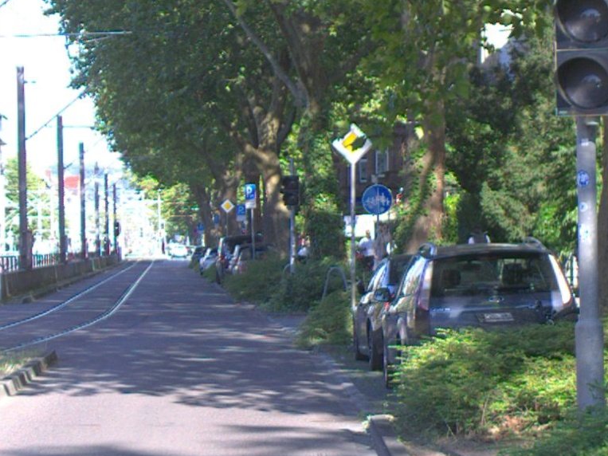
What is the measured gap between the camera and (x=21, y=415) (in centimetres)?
2193

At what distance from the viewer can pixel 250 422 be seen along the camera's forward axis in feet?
71.7

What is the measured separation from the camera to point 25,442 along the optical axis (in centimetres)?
1916

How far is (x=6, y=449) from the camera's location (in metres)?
18.3

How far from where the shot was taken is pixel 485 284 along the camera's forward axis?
2570 cm

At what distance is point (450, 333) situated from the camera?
73.0 ft

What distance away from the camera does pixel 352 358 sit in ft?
107
